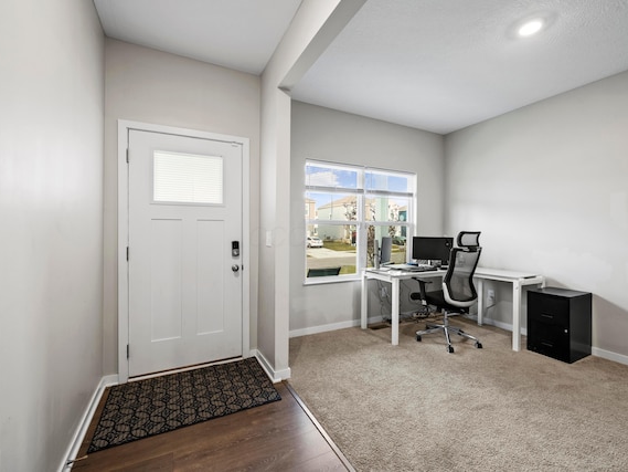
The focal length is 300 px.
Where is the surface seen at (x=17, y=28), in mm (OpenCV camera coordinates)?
(-1067, -746, 1101)

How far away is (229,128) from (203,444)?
2473mm

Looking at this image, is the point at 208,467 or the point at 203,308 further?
the point at 203,308

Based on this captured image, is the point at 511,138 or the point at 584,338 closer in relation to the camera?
the point at 584,338

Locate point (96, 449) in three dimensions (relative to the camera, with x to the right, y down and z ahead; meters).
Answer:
(-1.24, 1.21, 1.73)

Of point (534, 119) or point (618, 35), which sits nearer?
point (618, 35)

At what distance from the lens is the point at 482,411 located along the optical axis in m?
2.06

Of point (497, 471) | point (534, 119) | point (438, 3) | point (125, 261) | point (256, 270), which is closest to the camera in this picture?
point (497, 471)

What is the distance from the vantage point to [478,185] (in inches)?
166

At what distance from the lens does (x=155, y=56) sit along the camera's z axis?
259 centimetres

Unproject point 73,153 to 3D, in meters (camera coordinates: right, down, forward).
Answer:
(-1.35, -0.46, 1.71)

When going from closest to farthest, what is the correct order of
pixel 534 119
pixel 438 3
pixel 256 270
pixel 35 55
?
pixel 35 55 < pixel 438 3 < pixel 256 270 < pixel 534 119

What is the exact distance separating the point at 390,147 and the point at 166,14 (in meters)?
3.00

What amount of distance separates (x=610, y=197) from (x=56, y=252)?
14.6 feet

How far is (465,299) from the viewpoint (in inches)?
126

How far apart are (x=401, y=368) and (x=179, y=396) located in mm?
1853

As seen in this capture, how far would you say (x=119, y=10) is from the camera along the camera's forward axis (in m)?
2.16

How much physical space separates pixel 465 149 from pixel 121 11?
4.25 m

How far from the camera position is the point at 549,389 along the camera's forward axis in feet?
7.78

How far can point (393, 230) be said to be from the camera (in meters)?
4.39

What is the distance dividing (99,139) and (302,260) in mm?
2246

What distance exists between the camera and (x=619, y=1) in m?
1.97

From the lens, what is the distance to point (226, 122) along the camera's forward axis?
283cm
